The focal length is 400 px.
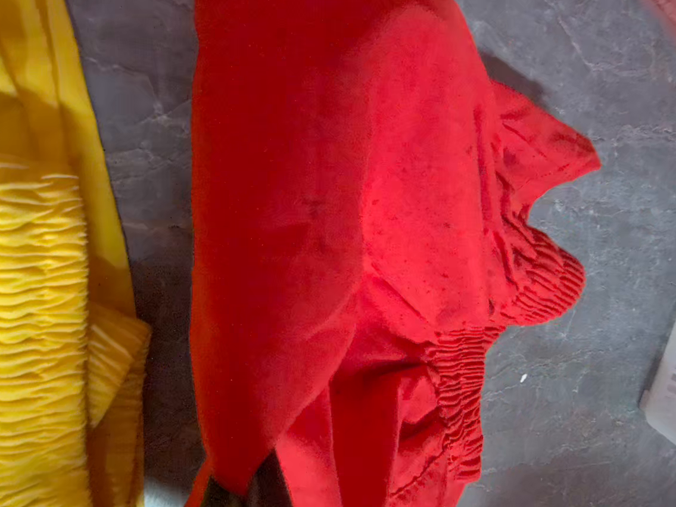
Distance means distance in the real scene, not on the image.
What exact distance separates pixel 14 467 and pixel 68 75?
14.2 centimetres

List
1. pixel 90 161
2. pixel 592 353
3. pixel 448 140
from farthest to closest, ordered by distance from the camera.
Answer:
pixel 592 353
pixel 448 140
pixel 90 161

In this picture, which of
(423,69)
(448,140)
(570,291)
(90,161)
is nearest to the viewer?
(90,161)

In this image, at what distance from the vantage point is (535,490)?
0.422 m

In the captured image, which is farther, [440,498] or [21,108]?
[440,498]

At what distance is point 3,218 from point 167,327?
0.095m

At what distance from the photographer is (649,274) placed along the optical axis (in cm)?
45.0

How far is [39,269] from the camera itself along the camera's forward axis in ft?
0.382

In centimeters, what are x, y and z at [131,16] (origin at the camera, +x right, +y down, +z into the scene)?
(-8.4, -9.1, 14.4)

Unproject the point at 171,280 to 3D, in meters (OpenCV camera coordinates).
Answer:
(-0.080, 0.012, 0.181)

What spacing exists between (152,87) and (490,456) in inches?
14.16

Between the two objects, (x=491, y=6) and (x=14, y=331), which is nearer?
(x=14, y=331)

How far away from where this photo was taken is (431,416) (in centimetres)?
28.3

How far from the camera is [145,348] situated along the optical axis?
0.545 ft

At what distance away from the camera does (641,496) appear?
1.816 ft

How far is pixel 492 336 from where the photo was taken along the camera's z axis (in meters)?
0.313

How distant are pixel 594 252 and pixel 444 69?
272mm

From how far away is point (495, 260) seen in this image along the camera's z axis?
287mm

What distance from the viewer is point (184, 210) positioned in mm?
177

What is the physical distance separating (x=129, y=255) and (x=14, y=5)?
100 mm

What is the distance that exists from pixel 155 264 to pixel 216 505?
0.418ft

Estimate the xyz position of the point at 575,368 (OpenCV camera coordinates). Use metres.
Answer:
(0.196, 0.090, 0.413)

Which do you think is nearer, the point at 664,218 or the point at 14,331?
the point at 14,331
